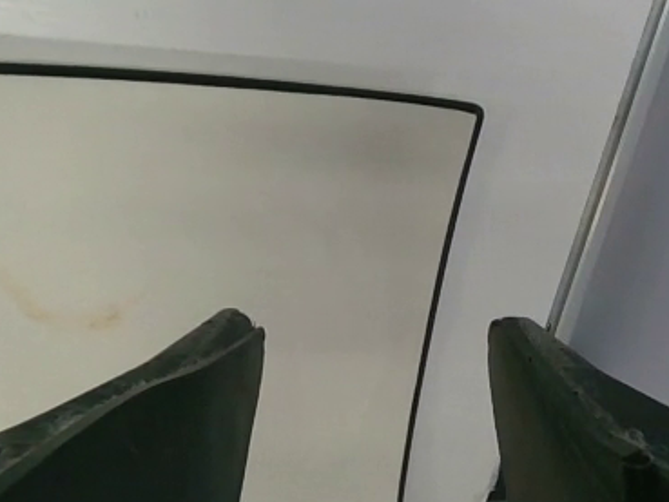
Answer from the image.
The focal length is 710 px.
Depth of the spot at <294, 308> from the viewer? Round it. 0.28 m.
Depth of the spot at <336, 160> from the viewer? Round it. 0.26 m.
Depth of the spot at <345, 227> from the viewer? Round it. 0.27 m.
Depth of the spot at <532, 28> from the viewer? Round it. 0.27 m.
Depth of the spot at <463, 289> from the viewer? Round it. 0.31 m.
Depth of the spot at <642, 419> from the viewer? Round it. 0.08 m.
